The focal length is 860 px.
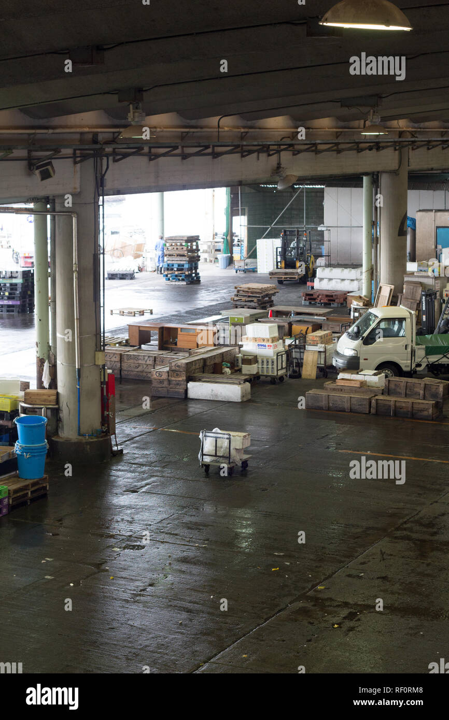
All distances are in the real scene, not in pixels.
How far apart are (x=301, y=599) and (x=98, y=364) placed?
678cm

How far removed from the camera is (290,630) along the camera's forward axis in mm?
8492

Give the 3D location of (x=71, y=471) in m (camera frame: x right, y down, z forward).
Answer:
(-2.48, 1.81, 13.94)

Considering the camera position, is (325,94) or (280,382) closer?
(325,94)

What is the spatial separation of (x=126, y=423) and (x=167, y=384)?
8.07 ft

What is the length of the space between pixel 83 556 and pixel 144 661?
2.69 meters

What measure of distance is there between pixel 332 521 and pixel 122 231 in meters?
46.6

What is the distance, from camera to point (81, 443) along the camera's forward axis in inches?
567

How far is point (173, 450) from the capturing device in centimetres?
1480

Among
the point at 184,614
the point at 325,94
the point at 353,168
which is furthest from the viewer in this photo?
the point at 353,168

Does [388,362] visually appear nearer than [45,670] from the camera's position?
No

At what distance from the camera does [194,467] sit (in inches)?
547

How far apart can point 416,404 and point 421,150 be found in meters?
13.9

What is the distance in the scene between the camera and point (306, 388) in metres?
19.7

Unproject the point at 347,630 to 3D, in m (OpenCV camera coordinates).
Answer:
(1.21, 2.67, 8.47)

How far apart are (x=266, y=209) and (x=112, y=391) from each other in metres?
38.0

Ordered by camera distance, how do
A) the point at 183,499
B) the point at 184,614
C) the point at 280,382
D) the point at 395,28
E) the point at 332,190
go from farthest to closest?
the point at 332,190, the point at 280,382, the point at 183,499, the point at 184,614, the point at 395,28

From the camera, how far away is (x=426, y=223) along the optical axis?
1415 inches

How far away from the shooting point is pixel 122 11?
9125 millimetres

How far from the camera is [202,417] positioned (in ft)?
56.1

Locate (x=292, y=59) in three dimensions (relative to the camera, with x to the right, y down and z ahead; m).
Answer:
(0.96, -4.26, 12.17)
